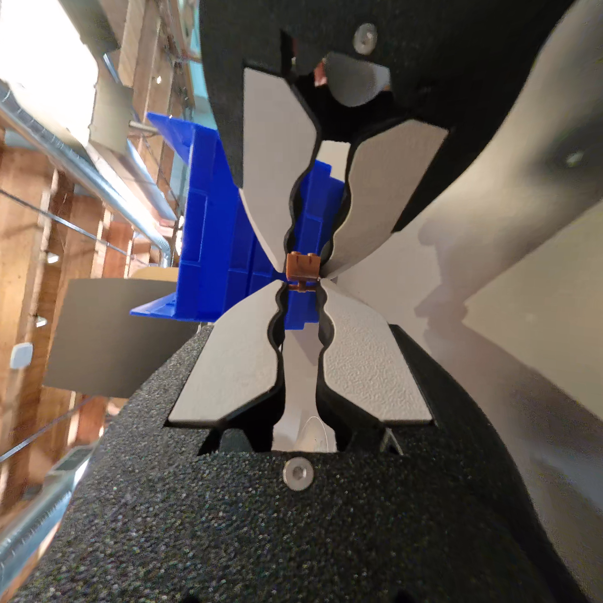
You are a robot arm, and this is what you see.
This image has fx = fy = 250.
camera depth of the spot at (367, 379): 2.9 in.
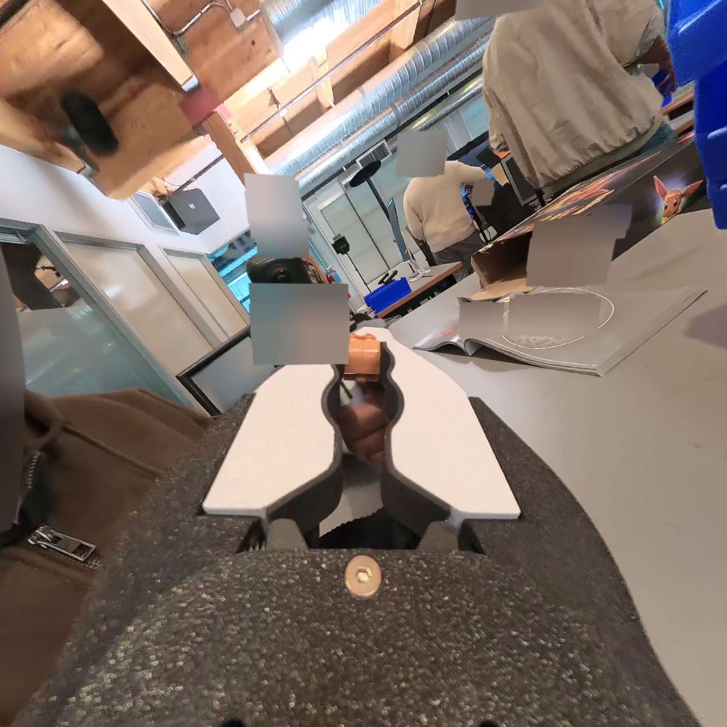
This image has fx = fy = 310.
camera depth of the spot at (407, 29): 149.6 in.
